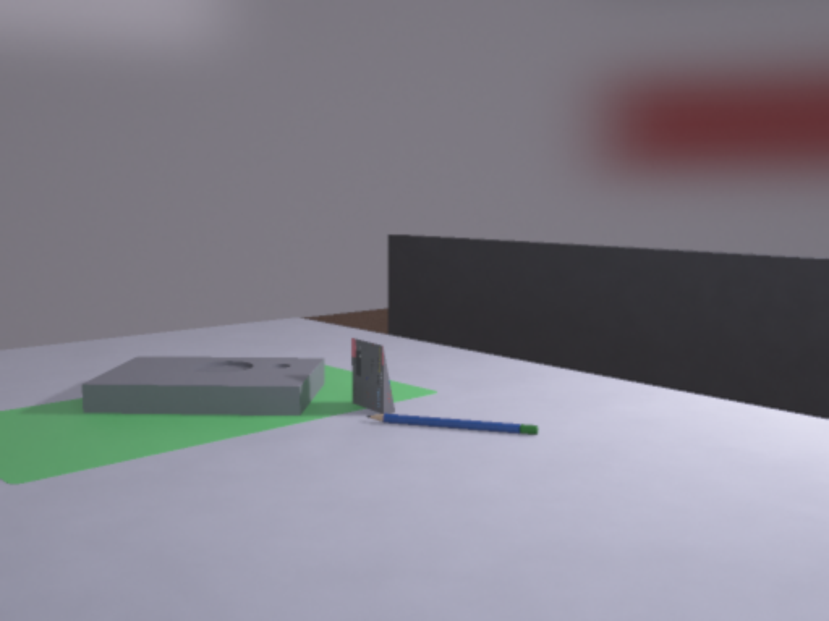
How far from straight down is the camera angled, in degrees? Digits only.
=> 82
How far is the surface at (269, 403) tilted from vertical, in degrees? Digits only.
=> 0
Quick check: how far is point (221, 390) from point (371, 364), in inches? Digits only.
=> 5
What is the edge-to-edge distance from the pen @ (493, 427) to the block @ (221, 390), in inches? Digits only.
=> 2
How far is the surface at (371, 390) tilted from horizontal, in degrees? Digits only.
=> 90
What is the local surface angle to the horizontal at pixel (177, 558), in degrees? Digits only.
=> 0
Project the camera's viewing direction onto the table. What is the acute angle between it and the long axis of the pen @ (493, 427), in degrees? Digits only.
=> 72
